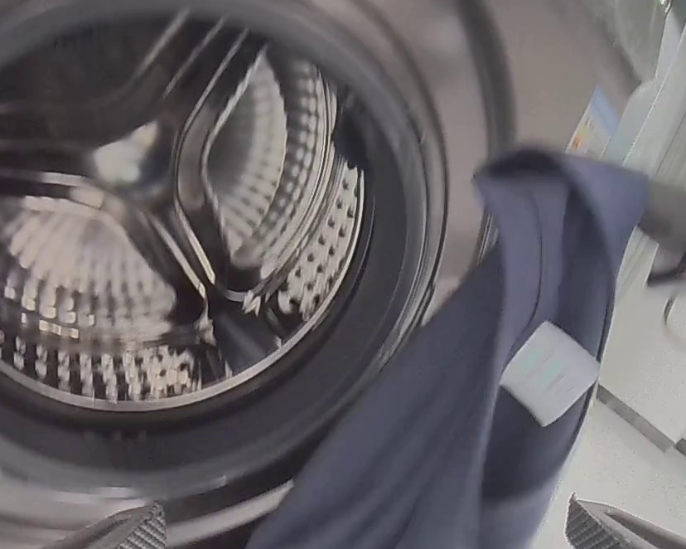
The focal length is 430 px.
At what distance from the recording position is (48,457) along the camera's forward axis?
226mm

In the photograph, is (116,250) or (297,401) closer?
(297,401)

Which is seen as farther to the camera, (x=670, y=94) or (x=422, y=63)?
(x=670, y=94)

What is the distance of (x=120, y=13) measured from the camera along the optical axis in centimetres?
14.1

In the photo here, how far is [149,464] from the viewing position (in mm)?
274

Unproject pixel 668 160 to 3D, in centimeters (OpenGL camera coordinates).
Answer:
(148.1, 53.8, -164.1)

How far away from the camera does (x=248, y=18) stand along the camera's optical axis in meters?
0.165

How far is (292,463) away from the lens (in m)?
0.334

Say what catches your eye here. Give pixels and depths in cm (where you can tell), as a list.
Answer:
- garment [440,453]
- drum [143,206]: 45.7 cm

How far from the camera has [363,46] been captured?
199 mm

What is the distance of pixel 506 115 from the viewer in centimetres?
26.2

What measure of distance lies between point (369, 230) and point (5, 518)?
32.6 centimetres

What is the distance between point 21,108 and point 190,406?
331mm

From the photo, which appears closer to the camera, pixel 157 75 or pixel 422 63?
pixel 422 63

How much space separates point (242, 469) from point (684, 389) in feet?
7.877

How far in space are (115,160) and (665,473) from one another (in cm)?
234.9

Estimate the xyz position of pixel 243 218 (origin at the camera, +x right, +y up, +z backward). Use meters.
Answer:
(-0.126, 0.071, -0.537)

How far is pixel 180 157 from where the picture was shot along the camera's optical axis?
44.6cm
